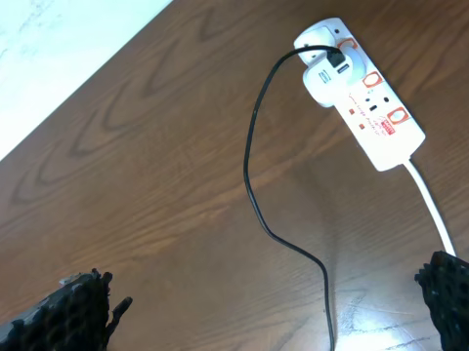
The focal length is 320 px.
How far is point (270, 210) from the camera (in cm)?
44.9
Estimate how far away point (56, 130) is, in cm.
62.7
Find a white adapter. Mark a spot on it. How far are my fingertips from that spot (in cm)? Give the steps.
Where the fingertips would meet: pixel (254, 290), depth ~ 9.5 cm
White adapter: pixel (346, 83), depth ~ 36.3 cm
Forward = object depth - fingertip depth = 36.3 - 9.5 = 26.8 cm
Right of the fingertips ~ 10.5 cm
Down from the fingertips ~ -13.9 cm
Total distance = sqrt(forward**2 + right**2 + down**2) = sqrt(26.8**2 + 10.5**2 + (-13.9)**2) = 32.0 cm
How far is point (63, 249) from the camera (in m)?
0.604
